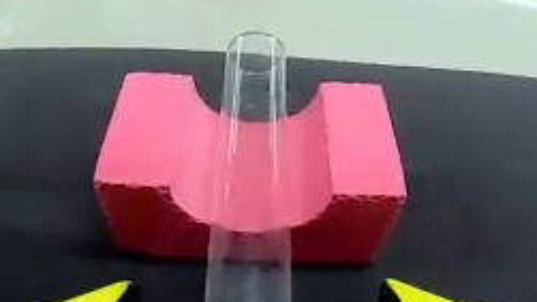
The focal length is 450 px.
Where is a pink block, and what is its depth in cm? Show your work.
Position in the image: (339, 200)
Opposite edges: (100, 161), (403, 178)
Span in the image = sqrt((403 - 100)**2 + (178 - 161)**2) = 303 px
Physical span ~ 7.8 cm
Distance = focal length * physical span / span in the image = 450 * 7.8 / 303 = 11.6 cm
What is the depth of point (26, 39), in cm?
165.2
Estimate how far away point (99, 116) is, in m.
0.18
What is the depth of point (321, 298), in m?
0.13
